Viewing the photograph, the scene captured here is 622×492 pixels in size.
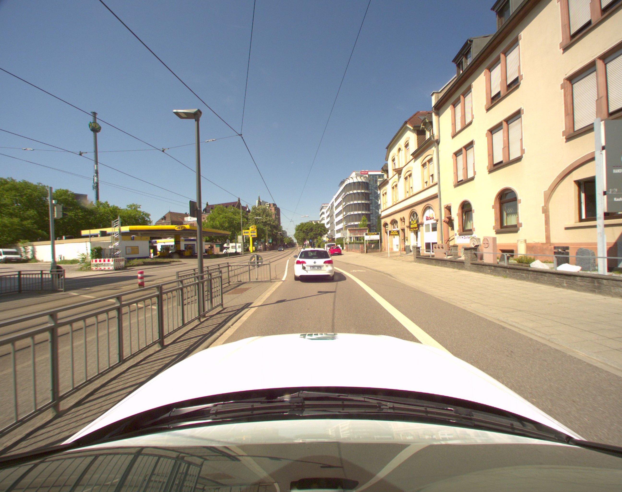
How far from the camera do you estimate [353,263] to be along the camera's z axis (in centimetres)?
1884

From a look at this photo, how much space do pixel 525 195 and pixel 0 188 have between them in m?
91.2

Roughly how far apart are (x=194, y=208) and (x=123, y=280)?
39.4ft

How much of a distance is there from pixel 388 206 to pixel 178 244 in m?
47.9

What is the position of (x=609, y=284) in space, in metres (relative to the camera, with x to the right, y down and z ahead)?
(6.64, 0.89, 5.25)

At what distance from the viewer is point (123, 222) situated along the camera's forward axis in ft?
227

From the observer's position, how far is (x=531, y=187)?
10.3 meters

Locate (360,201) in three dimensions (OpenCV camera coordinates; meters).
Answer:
(13.24, -12.44, 68.24)

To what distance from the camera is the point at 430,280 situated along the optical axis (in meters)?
9.11

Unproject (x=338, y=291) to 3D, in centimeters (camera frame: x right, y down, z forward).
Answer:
(76, 151, 756)

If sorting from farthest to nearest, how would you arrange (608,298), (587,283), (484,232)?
(484,232)
(587,283)
(608,298)

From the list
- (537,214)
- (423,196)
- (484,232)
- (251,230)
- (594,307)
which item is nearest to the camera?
(594,307)

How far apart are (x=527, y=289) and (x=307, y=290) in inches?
247

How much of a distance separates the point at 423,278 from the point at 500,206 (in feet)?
24.6

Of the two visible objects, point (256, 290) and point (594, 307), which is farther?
point (256, 290)

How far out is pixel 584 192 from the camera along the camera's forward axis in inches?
250

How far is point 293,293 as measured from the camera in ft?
24.3

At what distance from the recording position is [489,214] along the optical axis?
42.5 ft

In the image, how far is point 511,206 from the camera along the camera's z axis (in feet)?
37.5

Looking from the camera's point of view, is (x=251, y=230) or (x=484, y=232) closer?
(x=484, y=232)

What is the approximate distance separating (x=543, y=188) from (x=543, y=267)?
4955 mm

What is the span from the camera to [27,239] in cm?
4485
